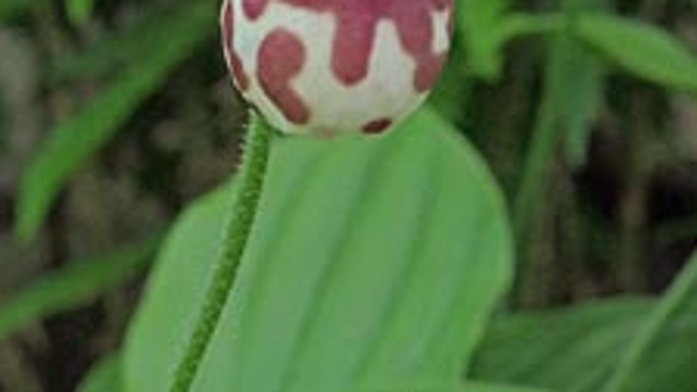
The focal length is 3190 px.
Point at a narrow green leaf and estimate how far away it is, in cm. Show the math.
Pixel: (107, 110)
Edges: (17, 225), (206, 1)
Apparent size = √((206 − 17)² + (225 − 1)²) = 293 px
Real size ≈ 4.3 cm
Depth = focal length × real size / apparent size = 3190 × 4.3 / 293 = 46.8 cm
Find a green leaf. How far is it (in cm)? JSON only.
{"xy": [686, 340], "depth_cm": 37.2}
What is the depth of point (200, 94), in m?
0.526
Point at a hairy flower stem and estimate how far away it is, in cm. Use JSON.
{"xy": [555, 98], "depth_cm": 38.0}
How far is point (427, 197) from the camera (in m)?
0.378
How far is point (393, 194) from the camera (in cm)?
38.1
